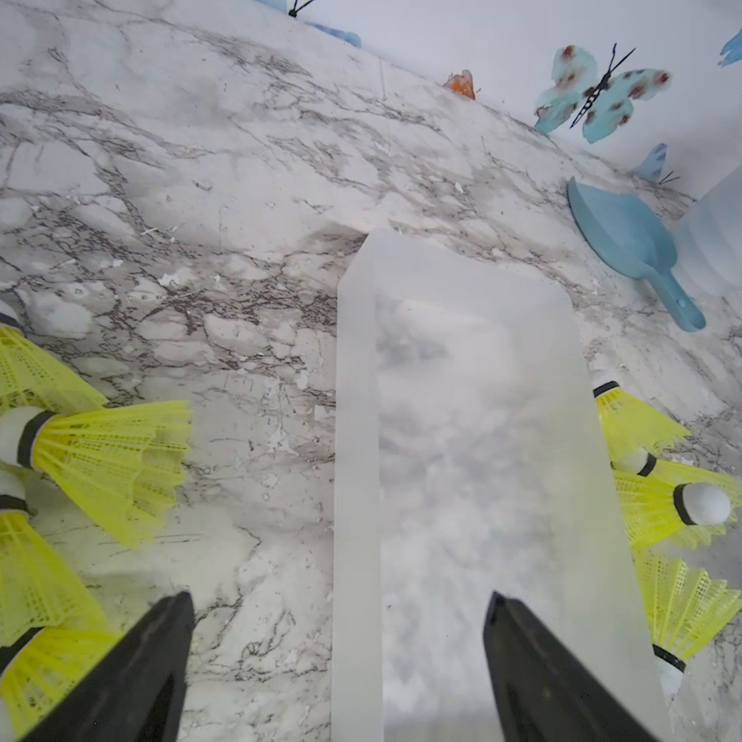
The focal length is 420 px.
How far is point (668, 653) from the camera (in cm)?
25.8
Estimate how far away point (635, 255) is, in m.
0.47
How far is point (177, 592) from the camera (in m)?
0.20
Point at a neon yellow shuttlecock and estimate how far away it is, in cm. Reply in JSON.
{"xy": [3, 375], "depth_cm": 16.8}
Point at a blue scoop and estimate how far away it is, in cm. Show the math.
Position in the image: (629, 258)
Edge pixels: (572, 178), (704, 316)
Size in pixels = √((704 - 572)² + (316 - 178)²) = 191 px
Real size ≈ 19.9 cm
Depth = focal length × real size / size in pixels = 420 × 19.9 / 191 = 43.8 cm
